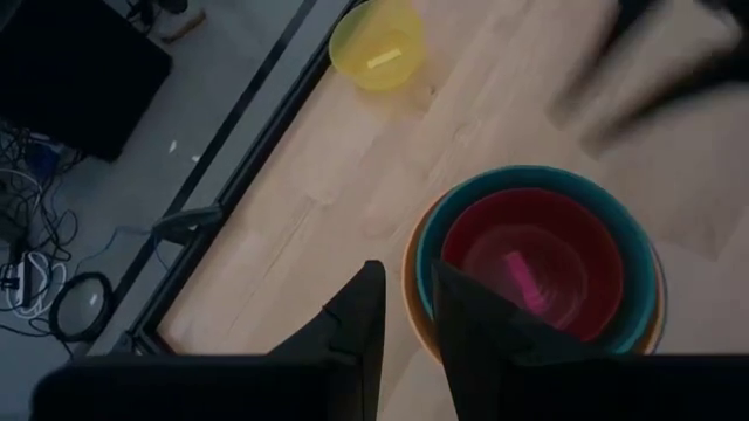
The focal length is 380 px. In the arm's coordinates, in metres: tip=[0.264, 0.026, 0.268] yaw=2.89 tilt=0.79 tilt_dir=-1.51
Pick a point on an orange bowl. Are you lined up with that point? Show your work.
Orange bowl: pixel (412, 271)
Where the gripper would land if lowered vertically: (478, 342)
Offset right in the image: about -0.035 m
Offset up in the image: about 0.044 m
Image right, in the arm's axes = (cos(yaw), sin(yaw)) = (cos(2.89), sin(2.89)) = (-0.969, 0.249)
Image up, in the arm's axes = (-sin(yaw), cos(yaw)) = (-0.249, -0.969)
Move = offset right * image right + offset up * image up = -0.035 * (-0.969, 0.249) + 0.044 * (-0.249, -0.969) = (0.023, -0.051) m
New position = tip + move = (0.264, 0.026) + (0.023, -0.051) = (0.287, -0.025) m
Distance to move = sqrt(0.023^2 + (-0.051)^2) = 0.056 m
Lined up (within 0.02 m)? 0.056 >= 0.02, so no
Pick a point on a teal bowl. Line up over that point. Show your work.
Teal bowl: pixel (632, 254)
Where the gripper would land if lowered vertically: (478, 342)
Offset right in the image: about 0.112 m
Offset up in the image: about 0.047 m
Image right, in the arm's axes = (cos(yaw), sin(yaw)) = (cos(2.89), sin(2.89)) = (-0.969, 0.249)
Image up, in the arm's axes = (-sin(yaw), cos(yaw)) = (-0.249, -0.969)
Move = offset right * image right + offset up * image up = 0.112 * (-0.969, 0.249) + 0.047 * (-0.249, -0.969) = (-0.120, -0.018) m
New position = tip + move = (0.264, 0.026) + (-0.120, -0.018) = (0.144, 0.008) m
Distance to move = sqrt((-0.120)^2 + (-0.018)^2) = 0.121 m
Lined up before the move (within 0.02 m)? 0.121 >= 0.02, so no
